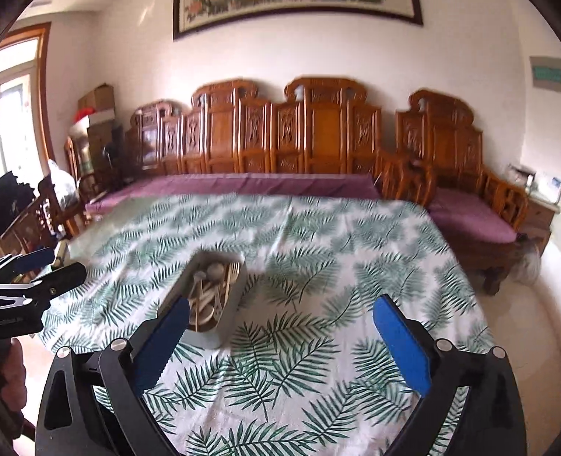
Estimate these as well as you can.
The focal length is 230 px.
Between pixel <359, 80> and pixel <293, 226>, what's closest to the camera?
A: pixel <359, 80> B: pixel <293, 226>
B: pixel <293, 226>
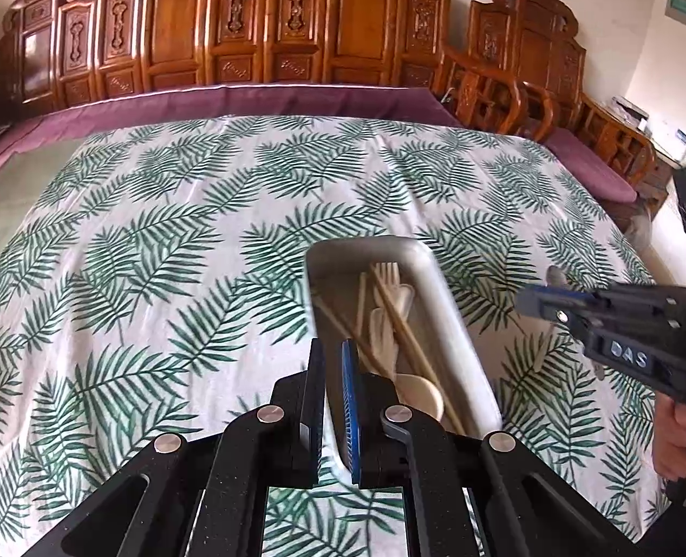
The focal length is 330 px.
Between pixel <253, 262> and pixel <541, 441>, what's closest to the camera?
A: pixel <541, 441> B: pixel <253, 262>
A: pixel <541, 441>
